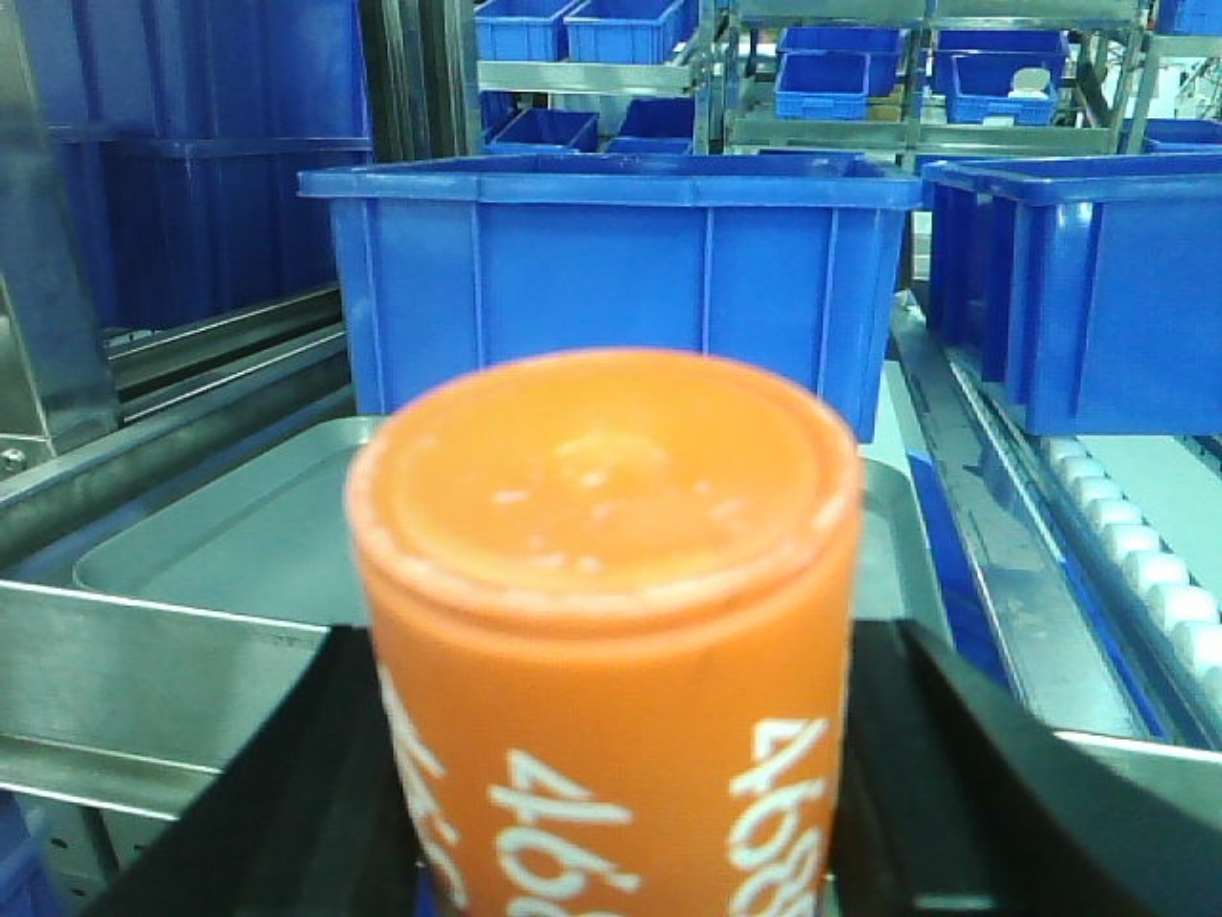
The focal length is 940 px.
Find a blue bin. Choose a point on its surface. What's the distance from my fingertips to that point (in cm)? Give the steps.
Where the fingertips would meet: pixel (611, 662), depth ≈ 12.0 cm
Blue bin: pixel (611, 268), depth ≈ 55.1 cm
Forward = object depth − fingertip depth = 55.1 − 12.0 = 43.1 cm
Right of the fingertips ≈ 0.1 cm
Down from the fingertips ≈ -12.3 cm
Distance = √(forward² + right² + down²) = √(43.1² + 0.1² + (-12.3)²) = 44.8 cm
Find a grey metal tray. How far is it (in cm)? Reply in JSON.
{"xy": [212, 545], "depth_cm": 46.3}
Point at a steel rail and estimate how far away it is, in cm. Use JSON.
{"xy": [155, 669], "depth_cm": 36.8}
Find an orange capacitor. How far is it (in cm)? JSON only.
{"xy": [602, 575], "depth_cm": 7.1}
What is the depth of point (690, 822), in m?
0.079
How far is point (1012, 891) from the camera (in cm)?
8.6
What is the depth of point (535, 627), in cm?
6.9
